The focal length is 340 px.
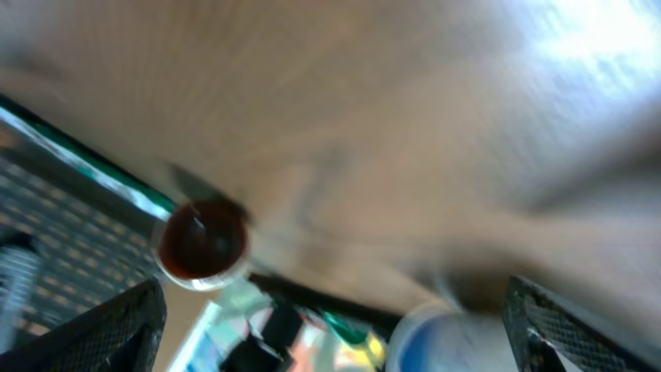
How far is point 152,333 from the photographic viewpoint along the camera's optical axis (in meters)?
0.088

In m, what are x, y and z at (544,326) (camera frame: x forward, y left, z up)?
(0.076, -0.050, -0.032)

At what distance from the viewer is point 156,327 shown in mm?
91

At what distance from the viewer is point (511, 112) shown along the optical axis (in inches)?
2.66

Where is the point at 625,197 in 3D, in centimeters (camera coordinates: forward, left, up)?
(7.2, -6.5, -0.3)

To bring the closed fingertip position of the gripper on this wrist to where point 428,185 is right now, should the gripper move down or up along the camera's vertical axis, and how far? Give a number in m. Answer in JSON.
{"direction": "up", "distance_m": 0.035}

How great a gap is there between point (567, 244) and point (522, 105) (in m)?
0.056

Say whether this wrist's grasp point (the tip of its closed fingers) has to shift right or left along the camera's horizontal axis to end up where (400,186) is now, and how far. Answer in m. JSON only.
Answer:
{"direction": "right", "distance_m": 0.025}

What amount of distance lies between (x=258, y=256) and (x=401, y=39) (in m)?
0.413

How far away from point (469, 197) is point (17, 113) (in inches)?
16.72

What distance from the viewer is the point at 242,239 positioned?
249mm

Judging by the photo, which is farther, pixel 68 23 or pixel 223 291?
pixel 223 291

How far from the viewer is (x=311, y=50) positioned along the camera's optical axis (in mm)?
79

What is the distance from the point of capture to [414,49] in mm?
66

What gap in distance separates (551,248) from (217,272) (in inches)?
8.11

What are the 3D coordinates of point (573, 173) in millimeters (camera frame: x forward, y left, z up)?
(73, -54, 3)

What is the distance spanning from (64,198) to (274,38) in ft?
2.117

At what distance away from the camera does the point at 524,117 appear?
6.7cm

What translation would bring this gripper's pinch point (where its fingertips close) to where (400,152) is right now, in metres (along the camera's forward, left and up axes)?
(0.003, -0.021, 0.044)

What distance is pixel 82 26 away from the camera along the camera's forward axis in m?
0.124

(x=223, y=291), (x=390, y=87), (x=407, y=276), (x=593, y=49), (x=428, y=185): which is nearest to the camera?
(x=593, y=49)

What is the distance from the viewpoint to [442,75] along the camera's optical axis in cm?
6.8

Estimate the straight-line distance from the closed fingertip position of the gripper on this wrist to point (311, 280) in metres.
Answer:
0.321

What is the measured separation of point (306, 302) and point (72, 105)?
0.360m

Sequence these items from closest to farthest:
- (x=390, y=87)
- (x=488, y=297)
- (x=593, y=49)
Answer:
1. (x=593, y=49)
2. (x=390, y=87)
3. (x=488, y=297)

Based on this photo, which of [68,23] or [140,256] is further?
[140,256]
